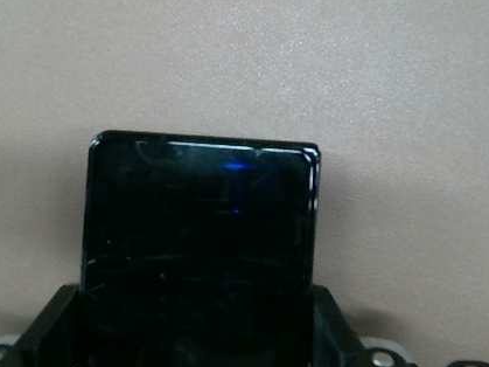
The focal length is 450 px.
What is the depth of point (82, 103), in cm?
14.9
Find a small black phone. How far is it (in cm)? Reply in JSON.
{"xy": [197, 248], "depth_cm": 13.1}
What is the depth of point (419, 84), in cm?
14.3
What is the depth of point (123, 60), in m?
0.148
